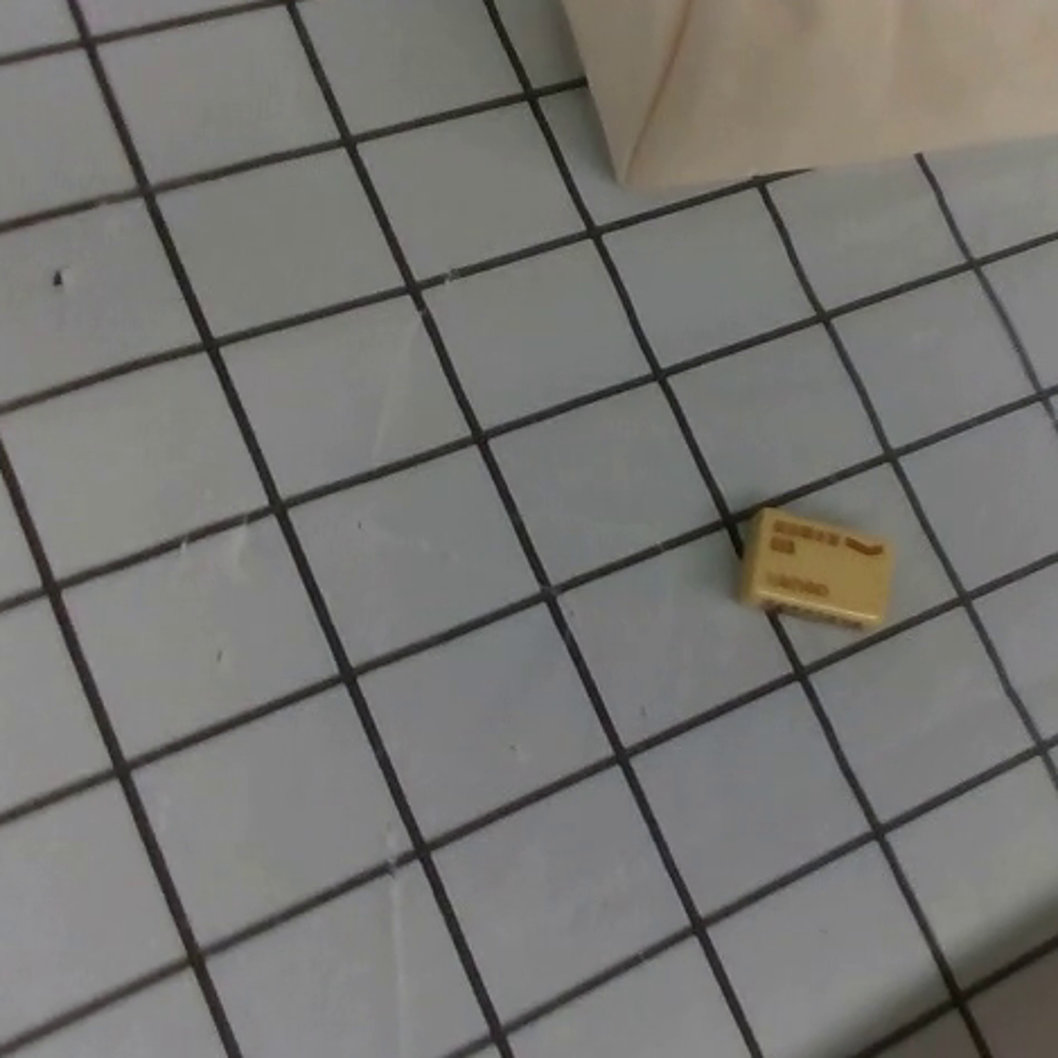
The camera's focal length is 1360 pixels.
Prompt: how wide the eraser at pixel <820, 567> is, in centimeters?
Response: Maybe 2.3 cm.

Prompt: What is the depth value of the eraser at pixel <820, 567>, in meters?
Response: Estimated at 0.327 m.

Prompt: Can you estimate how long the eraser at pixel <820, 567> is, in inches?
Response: Best guess, 1.4 in.

